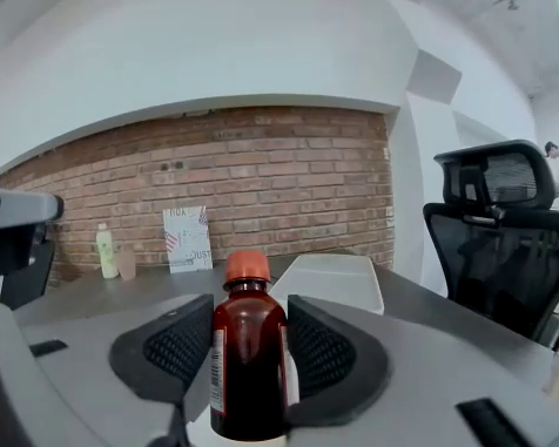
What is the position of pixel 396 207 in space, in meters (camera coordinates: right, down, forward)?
(0.641, -0.081, 0.902)

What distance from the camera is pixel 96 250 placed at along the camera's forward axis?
64.3 cm

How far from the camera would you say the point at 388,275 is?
543 mm

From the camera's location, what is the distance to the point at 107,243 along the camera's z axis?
1.724 ft

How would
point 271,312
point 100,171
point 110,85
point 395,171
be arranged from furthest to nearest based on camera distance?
point 395,171, point 100,171, point 110,85, point 271,312

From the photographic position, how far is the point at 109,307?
0.354m

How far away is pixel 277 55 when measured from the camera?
57.3cm

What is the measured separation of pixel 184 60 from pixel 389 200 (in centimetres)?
119.7

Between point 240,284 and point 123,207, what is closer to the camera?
point 240,284

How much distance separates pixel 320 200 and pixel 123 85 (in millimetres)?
1044

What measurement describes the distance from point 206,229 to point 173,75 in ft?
2.168

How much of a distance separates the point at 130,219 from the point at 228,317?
887 mm

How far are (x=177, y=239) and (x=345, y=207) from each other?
0.774 meters

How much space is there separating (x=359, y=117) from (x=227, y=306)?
3.428ft

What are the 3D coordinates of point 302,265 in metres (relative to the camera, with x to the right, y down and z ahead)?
(0.062, 0.112, 0.472)

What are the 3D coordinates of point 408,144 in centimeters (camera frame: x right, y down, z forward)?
(64.4, -37.0, 74.7)

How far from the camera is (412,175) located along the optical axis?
76.3 centimetres

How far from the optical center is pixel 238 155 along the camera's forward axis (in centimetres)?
73.4

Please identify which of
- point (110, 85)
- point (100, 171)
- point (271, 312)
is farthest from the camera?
point (100, 171)

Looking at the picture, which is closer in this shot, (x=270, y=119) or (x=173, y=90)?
(x=173, y=90)

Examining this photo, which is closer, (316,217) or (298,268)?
(298,268)

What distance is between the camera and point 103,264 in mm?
515

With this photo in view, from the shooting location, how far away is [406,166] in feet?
2.580
